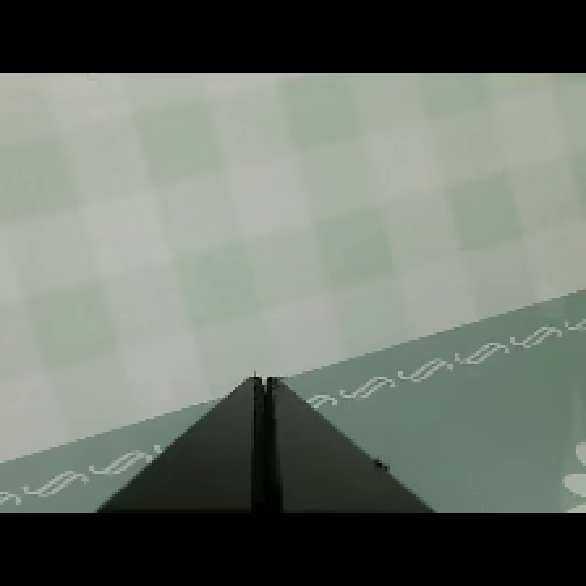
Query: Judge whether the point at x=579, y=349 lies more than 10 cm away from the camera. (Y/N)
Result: Y.
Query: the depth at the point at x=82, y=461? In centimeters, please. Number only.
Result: 33.0
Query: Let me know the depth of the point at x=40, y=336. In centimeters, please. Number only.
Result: 32.4
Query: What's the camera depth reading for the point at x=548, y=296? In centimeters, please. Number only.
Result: 36.3
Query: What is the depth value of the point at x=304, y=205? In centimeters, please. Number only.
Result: 34.1
